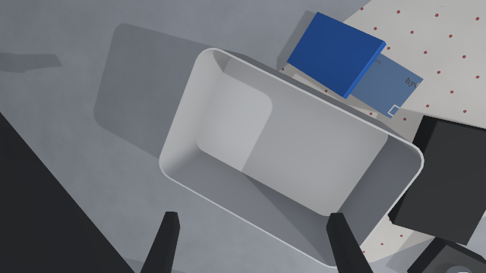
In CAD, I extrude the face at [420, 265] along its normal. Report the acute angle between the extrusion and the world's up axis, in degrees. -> 90°
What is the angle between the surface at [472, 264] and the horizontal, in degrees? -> 1°
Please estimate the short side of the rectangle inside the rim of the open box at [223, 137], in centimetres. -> 13.9 cm
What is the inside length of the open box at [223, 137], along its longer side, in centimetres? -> 21.2 cm
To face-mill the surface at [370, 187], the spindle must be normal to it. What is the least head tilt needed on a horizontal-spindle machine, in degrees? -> 0°
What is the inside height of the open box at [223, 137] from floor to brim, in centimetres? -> 9.4 cm
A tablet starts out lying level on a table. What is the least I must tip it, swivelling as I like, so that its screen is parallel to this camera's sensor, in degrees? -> 20°
